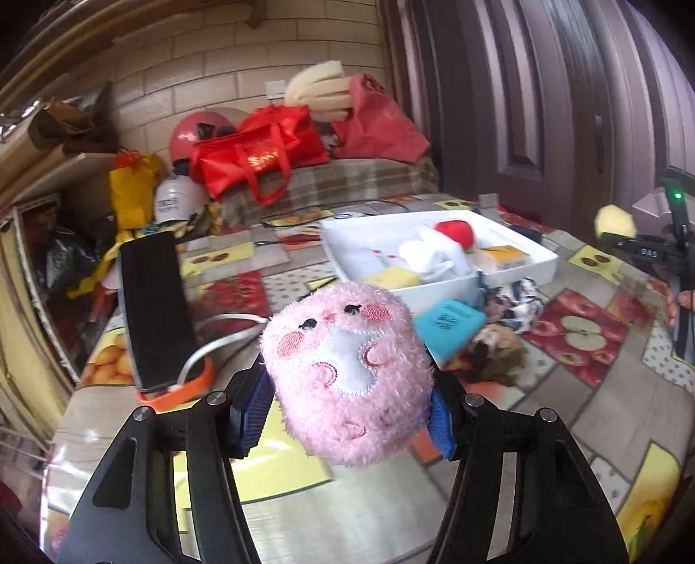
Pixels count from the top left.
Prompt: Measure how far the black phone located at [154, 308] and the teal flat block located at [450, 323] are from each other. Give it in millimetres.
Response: 268 millimetres

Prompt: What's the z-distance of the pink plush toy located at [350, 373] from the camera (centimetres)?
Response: 7.8 centimetres

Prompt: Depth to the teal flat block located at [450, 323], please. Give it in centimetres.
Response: 21.4 centimetres

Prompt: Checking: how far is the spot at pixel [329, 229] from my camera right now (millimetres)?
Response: 447 millimetres

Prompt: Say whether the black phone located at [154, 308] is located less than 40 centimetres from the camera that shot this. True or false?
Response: true

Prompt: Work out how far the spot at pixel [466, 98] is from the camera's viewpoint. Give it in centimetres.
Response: 76.7 centimetres

